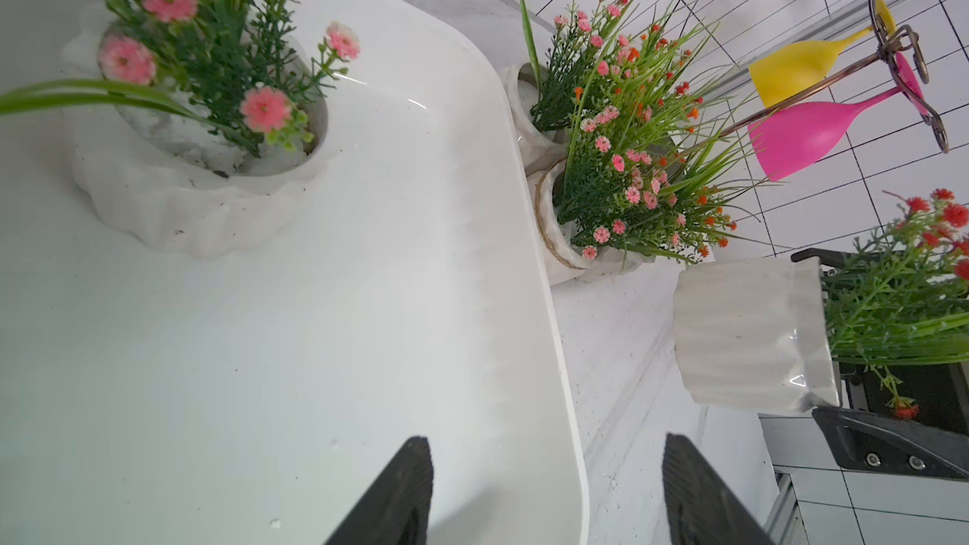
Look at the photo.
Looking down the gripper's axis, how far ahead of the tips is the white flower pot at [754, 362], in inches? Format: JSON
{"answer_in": 4.2}

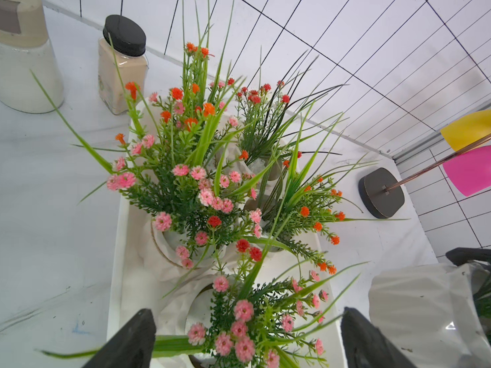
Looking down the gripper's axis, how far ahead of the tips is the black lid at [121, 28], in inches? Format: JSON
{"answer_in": 8.9}

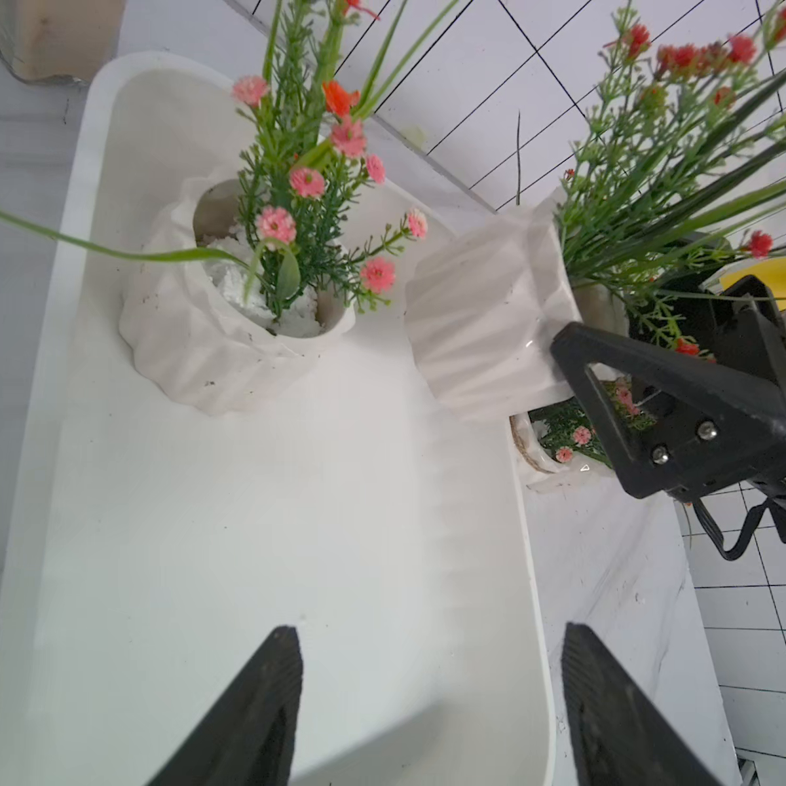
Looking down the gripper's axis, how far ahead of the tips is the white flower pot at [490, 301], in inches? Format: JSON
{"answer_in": 4.6}

